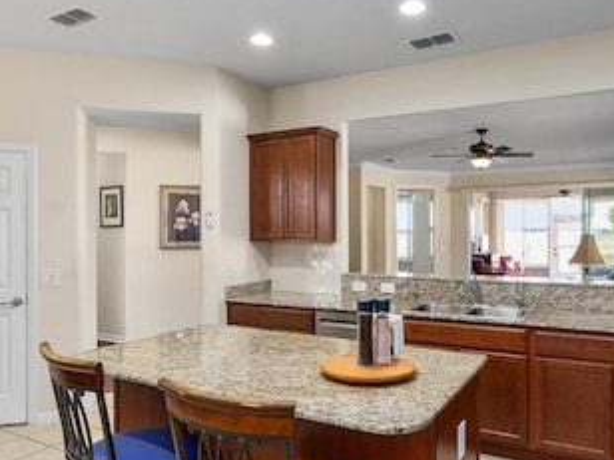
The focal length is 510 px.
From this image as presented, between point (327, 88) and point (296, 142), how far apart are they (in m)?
0.59

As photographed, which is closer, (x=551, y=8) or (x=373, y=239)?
(x=551, y=8)

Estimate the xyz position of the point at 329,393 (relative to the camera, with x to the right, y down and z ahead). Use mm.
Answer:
(85, 540, 1670)

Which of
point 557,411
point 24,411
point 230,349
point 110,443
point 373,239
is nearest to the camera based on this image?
point 110,443

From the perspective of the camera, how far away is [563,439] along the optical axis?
2850 millimetres

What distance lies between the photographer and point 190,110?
4.23 meters

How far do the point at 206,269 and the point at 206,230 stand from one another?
12.8 inches

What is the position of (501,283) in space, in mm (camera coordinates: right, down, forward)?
(1467, 404, 3678)

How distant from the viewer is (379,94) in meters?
4.22

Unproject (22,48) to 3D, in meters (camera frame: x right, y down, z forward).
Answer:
(-2.07, -1.33, 3.98)

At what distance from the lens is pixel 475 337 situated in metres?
3.12

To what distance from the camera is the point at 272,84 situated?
15.4 ft

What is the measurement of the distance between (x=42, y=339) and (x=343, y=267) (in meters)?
2.39

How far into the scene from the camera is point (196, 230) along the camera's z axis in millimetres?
6047

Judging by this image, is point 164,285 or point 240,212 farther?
point 164,285

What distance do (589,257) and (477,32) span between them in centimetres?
509

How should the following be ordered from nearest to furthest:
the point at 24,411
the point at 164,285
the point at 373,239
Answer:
the point at 24,411, the point at 164,285, the point at 373,239

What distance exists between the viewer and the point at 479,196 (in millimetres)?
9495

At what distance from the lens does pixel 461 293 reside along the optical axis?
3.84 m

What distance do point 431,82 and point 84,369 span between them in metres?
3.27

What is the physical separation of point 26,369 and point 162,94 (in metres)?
2.32

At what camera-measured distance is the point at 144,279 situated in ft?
19.7

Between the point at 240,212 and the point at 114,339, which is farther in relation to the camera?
the point at 114,339
